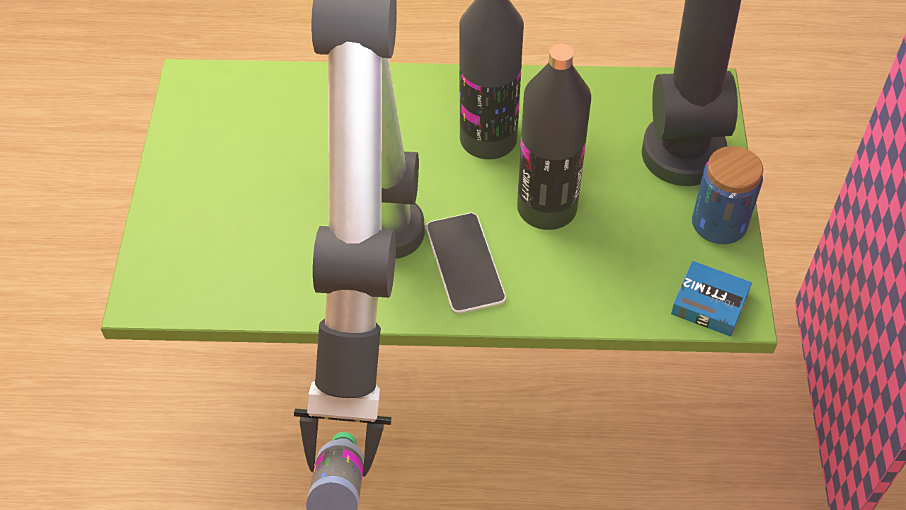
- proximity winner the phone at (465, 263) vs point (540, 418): phone at (465, 263)
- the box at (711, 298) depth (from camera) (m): 1.6
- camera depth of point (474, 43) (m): 1.6
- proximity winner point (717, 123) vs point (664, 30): point (717, 123)
